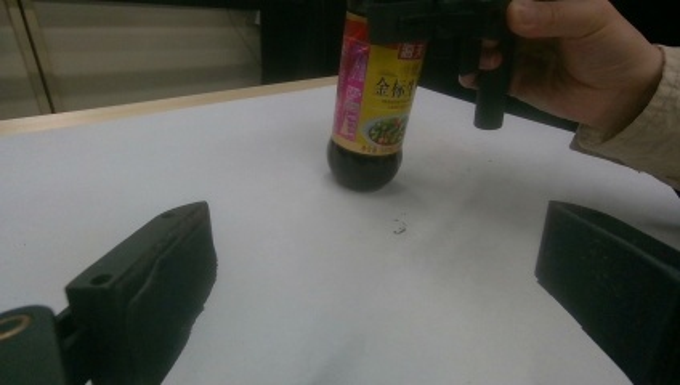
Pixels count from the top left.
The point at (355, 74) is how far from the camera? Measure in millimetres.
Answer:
249 mm
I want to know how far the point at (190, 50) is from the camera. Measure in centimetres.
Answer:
152.9 cm
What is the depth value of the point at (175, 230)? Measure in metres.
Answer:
0.075 m
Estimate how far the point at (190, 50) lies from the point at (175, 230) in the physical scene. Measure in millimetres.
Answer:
1707 mm
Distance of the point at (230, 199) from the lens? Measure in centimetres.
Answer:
25.9 cm
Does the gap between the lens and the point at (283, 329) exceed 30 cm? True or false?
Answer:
false
